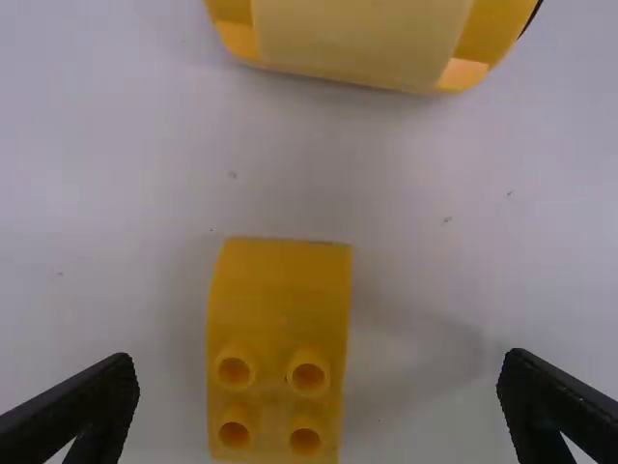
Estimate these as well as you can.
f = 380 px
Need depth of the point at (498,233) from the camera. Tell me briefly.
The point at (498,233) sits about 9.6 centimetres away.
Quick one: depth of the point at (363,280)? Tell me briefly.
Its depth is about 10.1 centimetres.
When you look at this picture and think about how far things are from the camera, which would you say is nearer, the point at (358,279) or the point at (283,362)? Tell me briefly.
The point at (283,362).
